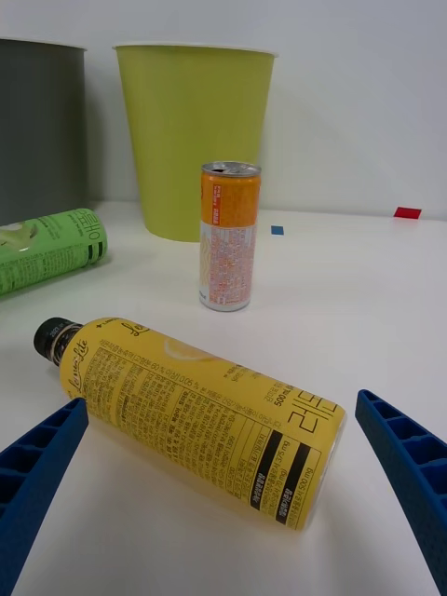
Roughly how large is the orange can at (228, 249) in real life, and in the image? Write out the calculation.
True size ≈ 13.8 cm
Endpoints: (227, 311), (231, 162)
Apparent size = sqrt((231 - 227)^2 + (311 - 162)^2) = 149 px
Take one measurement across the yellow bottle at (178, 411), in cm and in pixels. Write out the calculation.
True size ≈ 5.9 cm
Endpoints: (161, 454), (203, 351)
Apparent size = sqrt((203 - 161)^2 + (454 - 351)^2) = 111 px
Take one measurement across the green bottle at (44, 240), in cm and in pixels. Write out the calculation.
True size ≈ 6.2 cm
Endpoints: (37, 218), (57, 275)
Apparent size = sqrt((57 - 37)^2 + (275 - 218)^2) = 60 px
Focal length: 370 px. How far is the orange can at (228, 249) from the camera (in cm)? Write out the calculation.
Depth = focal length * true size / apparent size = 370 * 13.8 / 149 = 34.3 cm
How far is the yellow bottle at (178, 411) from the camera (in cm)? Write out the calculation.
Depth = focal length * true size / apparent size = 370 * 5.9 / 111 = 19.7 cm
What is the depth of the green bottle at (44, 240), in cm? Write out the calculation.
Depth = focal length * true size / apparent size = 370 * 6.2 / 60 = 38.2 cm
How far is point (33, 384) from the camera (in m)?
0.268
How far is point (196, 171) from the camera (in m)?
0.453
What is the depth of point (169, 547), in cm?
17.9
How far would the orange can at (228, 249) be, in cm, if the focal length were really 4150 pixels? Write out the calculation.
Depth = focal length * true size / apparent size = 4150 * 13.8 / 149 = 384.4 cm
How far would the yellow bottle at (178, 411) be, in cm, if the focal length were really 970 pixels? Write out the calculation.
Depth = focal length * true size / apparent size = 970 * 5.9 / 111 = 51.6 cm
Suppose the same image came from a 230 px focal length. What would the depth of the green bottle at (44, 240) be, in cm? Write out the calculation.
Depth = focal length * true size / apparent size = 230 * 6.2 / 60 = 23.8 cm
